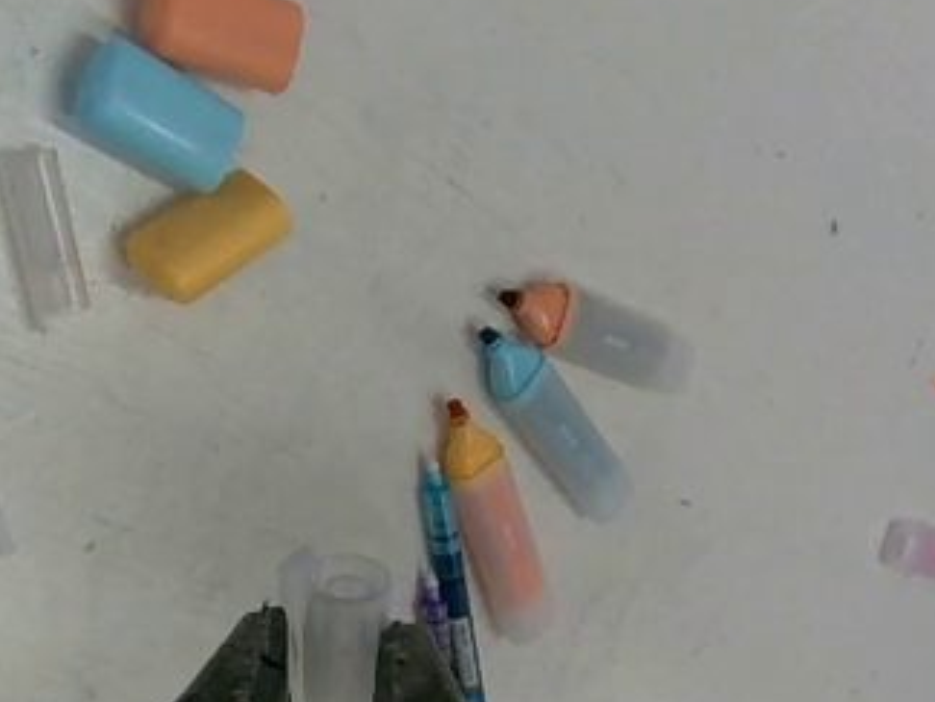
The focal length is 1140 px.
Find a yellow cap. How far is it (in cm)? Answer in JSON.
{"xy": [203, 241], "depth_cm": 29.0}
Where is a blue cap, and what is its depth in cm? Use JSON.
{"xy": [145, 111], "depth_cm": 27.2}
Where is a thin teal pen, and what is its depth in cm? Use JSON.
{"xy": [434, 492], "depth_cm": 38.3}
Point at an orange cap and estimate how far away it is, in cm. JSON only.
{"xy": [214, 24], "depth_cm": 27.7}
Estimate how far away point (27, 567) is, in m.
0.304
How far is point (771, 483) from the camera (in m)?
0.520
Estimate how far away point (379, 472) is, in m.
0.373
